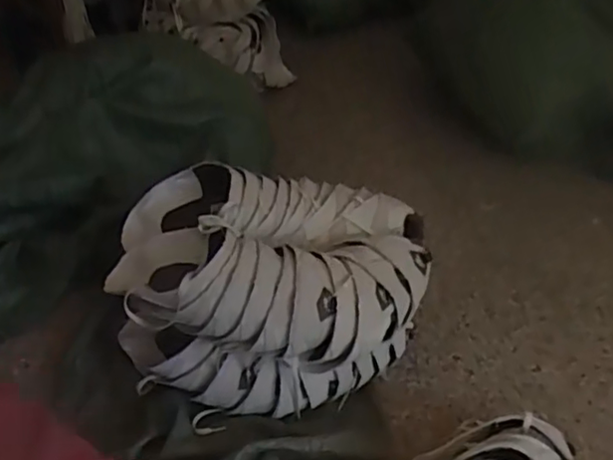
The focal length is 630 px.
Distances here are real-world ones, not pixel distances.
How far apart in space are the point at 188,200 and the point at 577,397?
2.348ft

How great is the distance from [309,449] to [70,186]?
696mm

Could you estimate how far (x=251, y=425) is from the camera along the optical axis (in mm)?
941

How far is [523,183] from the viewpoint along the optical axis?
1644mm

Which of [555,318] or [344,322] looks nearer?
[344,322]

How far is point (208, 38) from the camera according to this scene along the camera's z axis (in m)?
1.80

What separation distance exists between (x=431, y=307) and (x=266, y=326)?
17.40 inches

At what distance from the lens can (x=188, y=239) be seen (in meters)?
0.97

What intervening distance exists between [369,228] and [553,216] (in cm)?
71.9

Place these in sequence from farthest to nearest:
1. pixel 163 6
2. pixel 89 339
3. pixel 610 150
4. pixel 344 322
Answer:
pixel 163 6, pixel 610 150, pixel 89 339, pixel 344 322

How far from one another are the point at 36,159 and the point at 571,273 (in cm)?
112.2

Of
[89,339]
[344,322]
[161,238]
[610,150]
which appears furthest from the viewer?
[610,150]

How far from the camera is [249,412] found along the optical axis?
954mm

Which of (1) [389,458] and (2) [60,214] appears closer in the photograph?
(1) [389,458]

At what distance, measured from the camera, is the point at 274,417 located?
0.96m

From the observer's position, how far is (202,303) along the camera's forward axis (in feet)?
2.78

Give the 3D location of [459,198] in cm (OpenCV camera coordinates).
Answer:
(36.7, -7.5, 153.7)

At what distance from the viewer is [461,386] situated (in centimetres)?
104.7

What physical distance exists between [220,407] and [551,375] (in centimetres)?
56.0

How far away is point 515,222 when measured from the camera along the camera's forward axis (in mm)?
1485

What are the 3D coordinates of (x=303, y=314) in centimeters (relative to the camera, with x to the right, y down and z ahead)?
(-0.5, 11.4, 85.8)

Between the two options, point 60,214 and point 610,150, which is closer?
point 60,214

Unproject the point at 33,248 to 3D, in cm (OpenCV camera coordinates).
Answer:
(-53.3, 3.6, 120.8)
